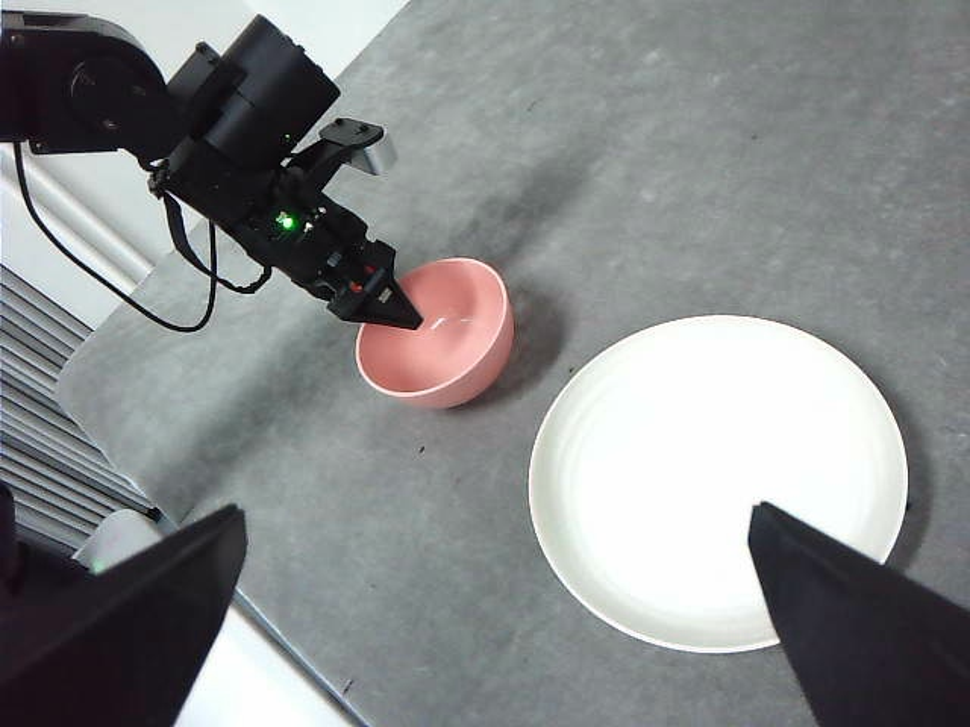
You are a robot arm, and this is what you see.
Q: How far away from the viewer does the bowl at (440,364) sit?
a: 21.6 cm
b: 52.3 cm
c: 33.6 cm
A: b
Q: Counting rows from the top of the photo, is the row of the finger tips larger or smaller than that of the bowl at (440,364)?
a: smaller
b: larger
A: b
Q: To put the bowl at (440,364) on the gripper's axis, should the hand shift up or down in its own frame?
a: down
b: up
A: a
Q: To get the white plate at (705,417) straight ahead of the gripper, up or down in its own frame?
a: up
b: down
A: b
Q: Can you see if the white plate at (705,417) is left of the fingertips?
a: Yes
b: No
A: b
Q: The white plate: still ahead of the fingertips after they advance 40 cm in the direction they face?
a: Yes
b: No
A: b
